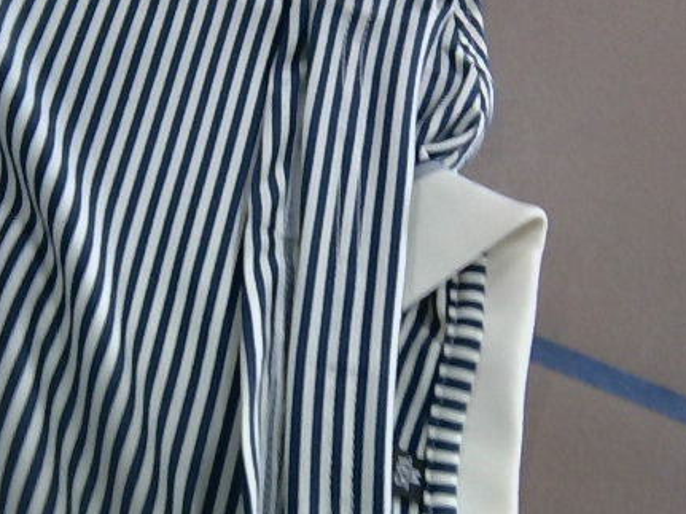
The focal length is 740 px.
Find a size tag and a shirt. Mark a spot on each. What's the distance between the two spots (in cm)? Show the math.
Size tag: at (409, 479), depth ≈ 22.3 cm
Shirt: at (144, 307), depth ≈ 21.4 cm
Offset across the image ≈ 9.4 cm
Depth offset = 22.3 - 21.4 = 0.9 cm
Distance = √(offset across the image² + depth offset²) = √(9.4² + 0.9²) = 9.4 cm
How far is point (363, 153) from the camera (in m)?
0.234
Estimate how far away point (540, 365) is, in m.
0.251
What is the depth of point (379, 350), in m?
0.216
